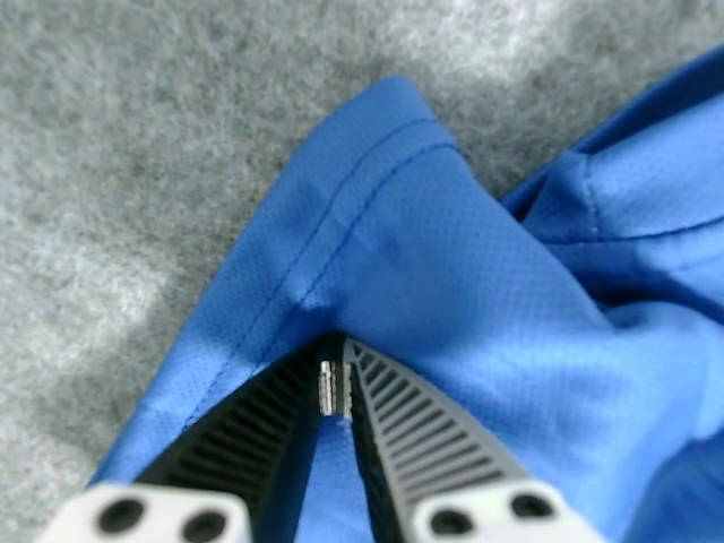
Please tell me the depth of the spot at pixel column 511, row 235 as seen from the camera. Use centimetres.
10.9
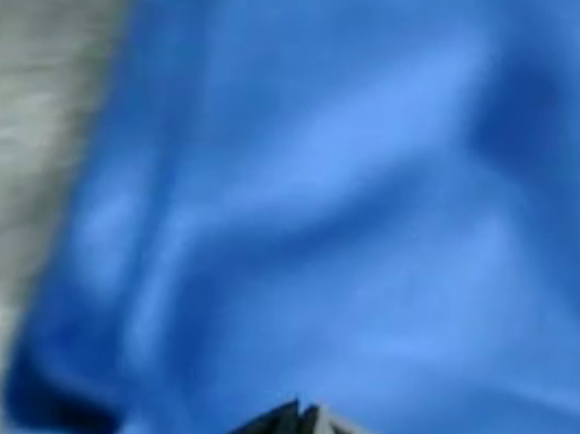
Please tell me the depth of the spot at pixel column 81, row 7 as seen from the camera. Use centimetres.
16.3
